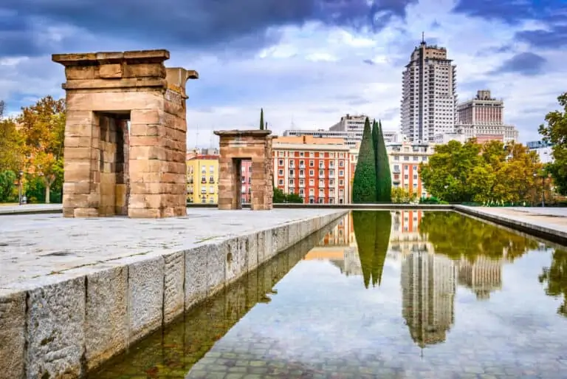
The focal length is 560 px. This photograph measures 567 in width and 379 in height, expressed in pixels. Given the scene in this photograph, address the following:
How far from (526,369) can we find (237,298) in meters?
4.06

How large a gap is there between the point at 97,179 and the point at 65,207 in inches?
48.4

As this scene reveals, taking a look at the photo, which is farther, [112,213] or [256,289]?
[112,213]

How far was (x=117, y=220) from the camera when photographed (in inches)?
560

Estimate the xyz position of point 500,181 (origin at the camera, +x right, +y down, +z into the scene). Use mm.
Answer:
(25857, -966, 66250)

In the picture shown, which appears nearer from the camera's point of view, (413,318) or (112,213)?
(413,318)

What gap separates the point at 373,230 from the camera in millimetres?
21922

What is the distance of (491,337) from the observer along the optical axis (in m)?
5.55

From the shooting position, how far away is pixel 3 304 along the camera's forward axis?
3189mm

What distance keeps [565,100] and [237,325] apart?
35.4m

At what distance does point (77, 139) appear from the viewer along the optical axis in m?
16.4

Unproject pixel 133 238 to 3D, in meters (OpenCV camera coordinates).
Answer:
(-2.20, 0.72, 8.20)

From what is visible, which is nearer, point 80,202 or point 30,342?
point 30,342

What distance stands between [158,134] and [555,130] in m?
27.2

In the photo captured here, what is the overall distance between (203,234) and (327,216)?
55.1ft

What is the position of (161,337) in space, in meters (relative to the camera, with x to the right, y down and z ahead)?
(-1.19, 1.44, 5.42)

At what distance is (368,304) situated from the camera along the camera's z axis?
7199 millimetres

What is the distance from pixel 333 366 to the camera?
4648 millimetres

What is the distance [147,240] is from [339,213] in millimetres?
26336

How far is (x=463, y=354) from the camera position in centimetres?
500

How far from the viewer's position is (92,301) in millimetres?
4184

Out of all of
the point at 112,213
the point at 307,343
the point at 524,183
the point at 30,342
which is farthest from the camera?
the point at 524,183

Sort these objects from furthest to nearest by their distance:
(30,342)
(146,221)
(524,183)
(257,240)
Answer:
(524,183)
(146,221)
(257,240)
(30,342)
